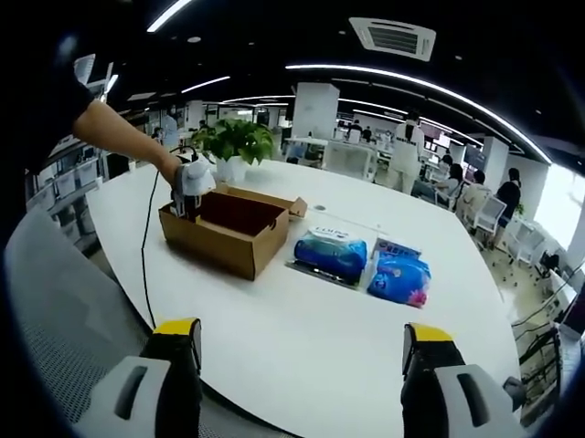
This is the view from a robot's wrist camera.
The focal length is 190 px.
1. please estimate depth for the white table located at x=320, y=319
(A) 154 millimeters
(B) 570 millimeters
(C) 296 millimeters
(D) 80 millimeters
C
2. Pixel x=295, y=391 — depth?
(A) 189 millimeters
(B) 750 millimeters
(C) 1492 millimeters
(D) 377 millimeters
A
3. Which is farther out, the potted plant located at x=233, y=141 or pixel x=183, y=117?
(A) pixel x=183, y=117
(B) the potted plant located at x=233, y=141
A
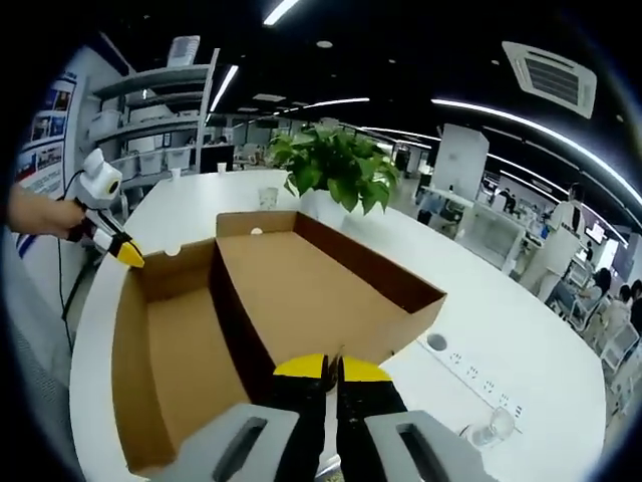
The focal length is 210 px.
4. please estimate depth for pixel x=445, y=194
(A) 5614 millimeters
(B) 10649 millimeters
(C) 1561 millimeters
(D) 2960 millimeters
D
5. The power socket strip located at x=487, y=388 — depth?
(A) 221 millimeters
(B) 140 millimeters
A
6. Which is farther out, pixel x=320, y=107 or pixel x=467, y=193?
(A) pixel x=320, y=107
(B) pixel x=467, y=193
A
